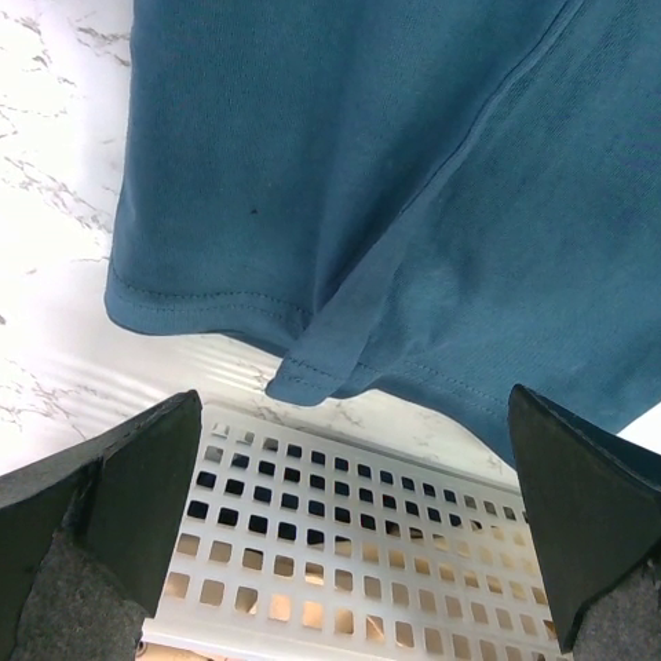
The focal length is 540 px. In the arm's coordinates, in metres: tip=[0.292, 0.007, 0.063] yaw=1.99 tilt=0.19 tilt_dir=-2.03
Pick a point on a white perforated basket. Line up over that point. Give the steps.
White perforated basket: at (324, 550)
Spot straight below the gripper: (367, 305)
Error right in the image: about -0.009 m
Error up in the image: about -0.068 m
Image right, in the arm's axes = (cos(yaw), sin(yaw)) = (cos(1.99), sin(1.99)) = (-0.407, 0.913)
Image up, in the arm's axes = (-sin(yaw), cos(yaw)) = (-0.913, -0.407)
Move = error right * image right + error up * image up = -0.009 * (-0.407, 0.913) + (-0.068) * (-0.913, -0.407) = (0.066, 0.019) m
Target = tip + move = (0.292, 0.007) + (0.066, 0.019) = (0.358, 0.026) m
Distance to move = sqrt(0.066^2 + 0.019^2) = 0.069 m
Already lined up (within 0.02 m)? 0.069 >= 0.02, so no
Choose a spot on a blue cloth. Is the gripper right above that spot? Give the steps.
Blue cloth: at (442, 203)
Spot straight below the gripper: (367, 305)
Error right in the image: about 0.021 m
Error up in the image: about 0.033 m
Image right, in the arm's axes = (cos(yaw), sin(yaw)) = (cos(1.99), sin(1.99)) = (-0.407, 0.913)
Image up, in the arm's axes = (-sin(yaw), cos(yaw)) = (-0.913, -0.407)
Move = error right * image right + error up * image up = 0.021 * (-0.407, 0.913) + 0.033 * (-0.913, -0.407) = (-0.039, 0.006) m
Target = tip + move = (0.292, 0.007) + (-0.039, 0.006) = (0.253, 0.013) m
Distance to move = sqrt((-0.039)^2 + 0.006^2) = 0.039 m
Lined up (within 0.02 m)? 0.039 >= 0.02, so no
